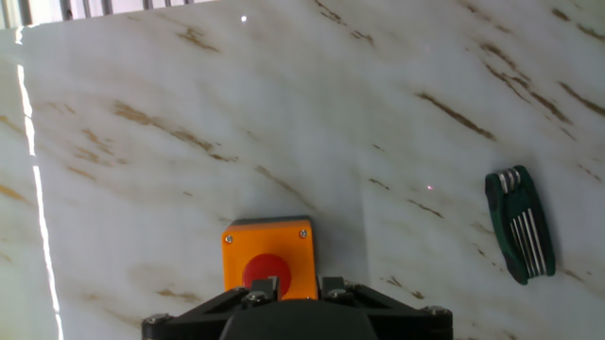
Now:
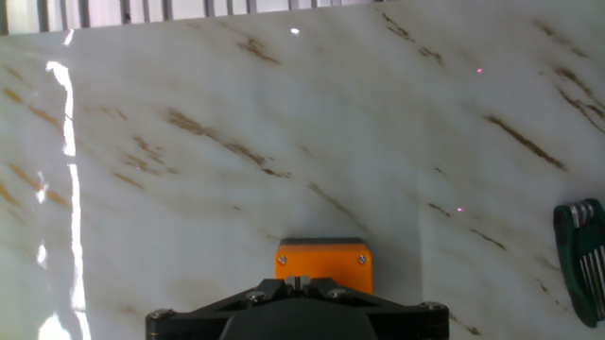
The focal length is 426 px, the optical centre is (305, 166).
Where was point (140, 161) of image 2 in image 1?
[90, 153]
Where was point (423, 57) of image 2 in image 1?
[356, 39]
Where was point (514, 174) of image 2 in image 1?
[447, 146]
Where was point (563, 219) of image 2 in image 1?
[494, 186]
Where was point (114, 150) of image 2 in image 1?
[65, 144]
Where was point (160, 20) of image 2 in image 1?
[100, 14]
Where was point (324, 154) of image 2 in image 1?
[268, 137]
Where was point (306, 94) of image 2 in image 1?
[248, 81]
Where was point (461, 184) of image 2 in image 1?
[399, 159]
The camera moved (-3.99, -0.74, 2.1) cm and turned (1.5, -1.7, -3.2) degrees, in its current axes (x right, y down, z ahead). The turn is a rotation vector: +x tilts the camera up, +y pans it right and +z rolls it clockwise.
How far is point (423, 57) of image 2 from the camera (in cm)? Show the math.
In image 1: (356, 39)
Lens distortion: small
With the camera's turn undone = (356, 39) rotated by (-1.5, 1.7, 3.2) degrees = (375, 54)
Disparity in x = 375 − 423 = -48 px
Pixels from centre = 375 − 305 = 70 px
Depth = (focal length × move right − pixels from centre × move ahead) / disparity = (426 × (-3.99) − 70 × 2.1) / (-48) = (-1699.74 − 147) / (-48) = -1846.74 / (-48) = 38.5 cm
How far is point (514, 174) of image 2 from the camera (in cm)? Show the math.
In image 1: (447, 146)
Lens distortion: small
With the camera's turn undone = (447, 146) rotated by (-1.5, 1.7, 3.2) degrees = (462, 165)
Disparity in x = 462 − 514 = -52 px
Pixels from centre = 462 − 305 = 157 px
Depth = (focal length × move right − pixels from centre × move ahead) / disparity = (426 × (-3.99) − 157 × 2.1) / (-52) = (-1699.74 − 329.7) / (-52) = -2029.44 / (-52) = 39.0 cm
